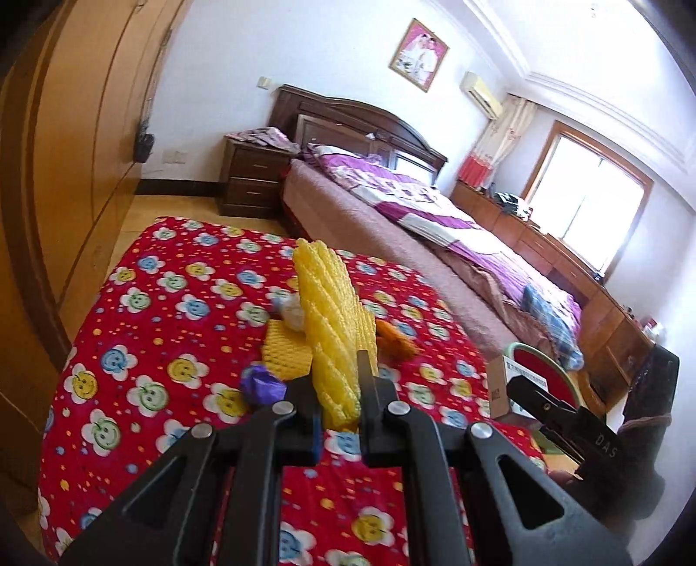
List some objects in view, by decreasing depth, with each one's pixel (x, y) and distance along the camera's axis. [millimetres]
1. white air conditioner: [472, 84], 2087 mm
2. purple and white quilt: [420, 209], 1656 mm
3. wooden nightstand: [251, 175], 1587 mm
4. wooden bed: [314, 207], 1434 mm
5. orange plush toy: [392, 343], 314 mm
6. yellow textured cloth: [286, 353], 258 mm
7. purple crumpled object: [259, 386], 206 mm

